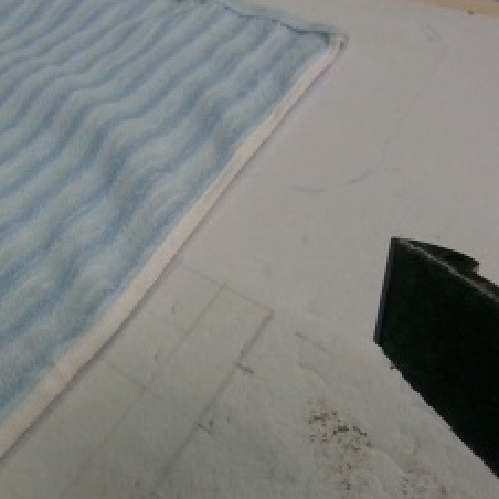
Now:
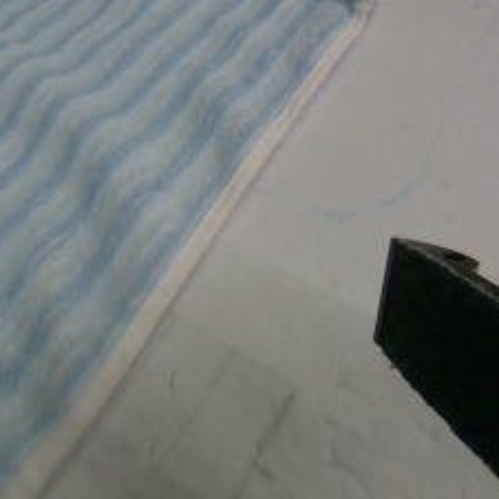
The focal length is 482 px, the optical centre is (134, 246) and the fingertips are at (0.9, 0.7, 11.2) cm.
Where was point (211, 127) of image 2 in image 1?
[211, 127]
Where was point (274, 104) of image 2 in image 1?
[263, 111]
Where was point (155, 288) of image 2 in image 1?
[164, 241]
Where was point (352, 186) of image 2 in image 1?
[323, 170]
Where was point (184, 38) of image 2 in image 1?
[189, 62]
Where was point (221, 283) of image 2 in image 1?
[217, 238]
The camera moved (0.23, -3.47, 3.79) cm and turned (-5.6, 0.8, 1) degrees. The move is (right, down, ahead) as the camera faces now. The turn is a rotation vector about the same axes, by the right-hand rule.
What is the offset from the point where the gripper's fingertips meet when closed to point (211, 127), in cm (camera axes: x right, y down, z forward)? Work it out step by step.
Same point in image 1: (211, 127)
Lens distortion: small
With the camera's turn undone = (211, 127) rotated by (5.6, -0.8, -1) degrees = (204, 75)
Disparity in y = 75 - 127 = -52 px
Pixels from centre = 75 - 246 = -171 px
Depth = (focal length * move down - pixels from centre * move ahead) / disparity = (482 * (-3.47) - (-171) * 3.79) / (-52) = (-1672.54 - (-648.09)) / (-52) = -1024.45 / (-52) = 19.7 cm
Right of the camera = (x - centre x) * depth / focal length = (211 - 134) * 19.7 / 482 = 3.1 cm
Down from the camera = (y - centre y) * depth / focal length = (127 - 246) * 19.7 / 482 = -4.9 cm
From the fingertips = (right, down, depth) - fingertips = (3.1, -4.9, 19.7) - (0.9, 0.7, 11.2) = (2.2, -5.6, 8.5) cm
Between the fingers? no
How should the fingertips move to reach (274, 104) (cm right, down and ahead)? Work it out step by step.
Same point in image 1: (263, 111)
Lens distortion: small
With the camera's turn undone = (263, 111) rotated by (5.6, -0.8, -1) degrees = (257, 57)
Disparity in y = 57 - 104 = -47 px
Pixels from centre = 57 - 246 = -189 px
Depth = (focal length * move down - pixels from centre * move ahead) / disparity = (482 * (-3.47) - (-189) * 3.79) / (-47) = (-1672.54 - (-716.31)) / (-47) = -956.23 / (-47) = 20.3 cm
Right of the camera = (x - centre x) * depth / focal length = (274 - 134) * 20.3 / 482 = 5.9 cm
Down from the camera = (y - centre y) * depth / focal length = (104 - 246) * 20.3 / 482 = -6.0 cm
From the fingertips = (right, down, depth) - fingertips = (5.9, -6.0, 20.3) - (0.9, 0.7, 11.2) = (5.0, -6.7, 9.1) cm
Between the fingers? no
